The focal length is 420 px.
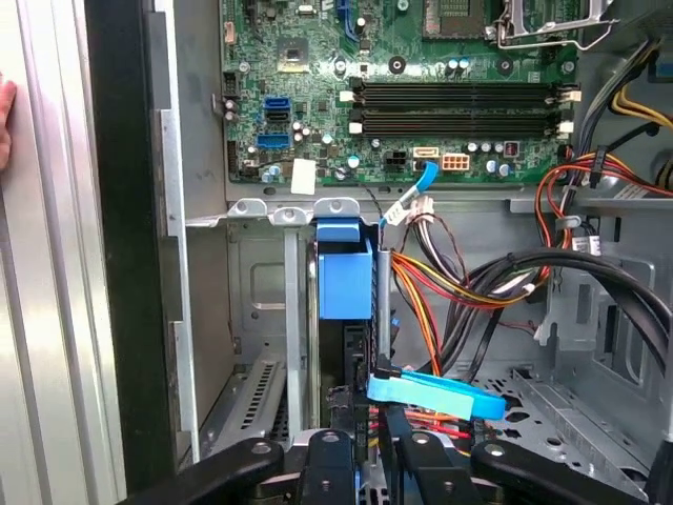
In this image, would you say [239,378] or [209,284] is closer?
[209,284]

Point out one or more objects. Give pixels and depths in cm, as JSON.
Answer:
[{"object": "blue-railed disk", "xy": [346, 281], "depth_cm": 16.5}, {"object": "drive cage", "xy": [264, 316], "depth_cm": 32.8}]

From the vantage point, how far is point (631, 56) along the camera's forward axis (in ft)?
0.918

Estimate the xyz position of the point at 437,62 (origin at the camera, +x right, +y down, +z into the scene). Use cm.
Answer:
(7.1, -13.7, 29.0)

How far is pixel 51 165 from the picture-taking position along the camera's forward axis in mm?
315

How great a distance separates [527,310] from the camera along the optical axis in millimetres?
331

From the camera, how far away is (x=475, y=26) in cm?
28.7

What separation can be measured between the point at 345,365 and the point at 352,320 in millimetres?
20

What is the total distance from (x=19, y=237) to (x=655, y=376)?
17.31 inches

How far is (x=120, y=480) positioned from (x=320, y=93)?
1.161 feet

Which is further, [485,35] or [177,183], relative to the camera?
[485,35]

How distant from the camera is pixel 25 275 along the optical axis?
32.6 centimetres

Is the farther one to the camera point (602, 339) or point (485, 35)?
point (602, 339)

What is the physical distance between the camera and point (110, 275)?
14.7 centimetres

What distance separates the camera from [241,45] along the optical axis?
288 millimetres

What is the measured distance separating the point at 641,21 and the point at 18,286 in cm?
47.5

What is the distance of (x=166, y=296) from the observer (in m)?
0.152

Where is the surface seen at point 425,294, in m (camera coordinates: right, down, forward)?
(0.067, 0.028, 0.316)
